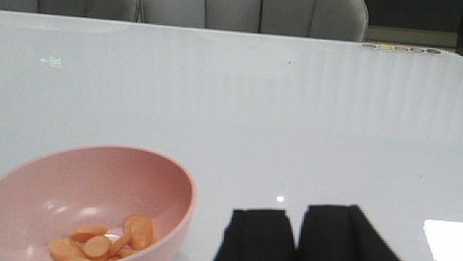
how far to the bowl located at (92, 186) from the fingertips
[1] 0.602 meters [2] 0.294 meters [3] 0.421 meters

2

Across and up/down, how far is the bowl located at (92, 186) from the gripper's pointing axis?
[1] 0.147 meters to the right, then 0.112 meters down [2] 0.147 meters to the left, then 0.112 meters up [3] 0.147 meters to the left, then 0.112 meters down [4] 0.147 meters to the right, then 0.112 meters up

3

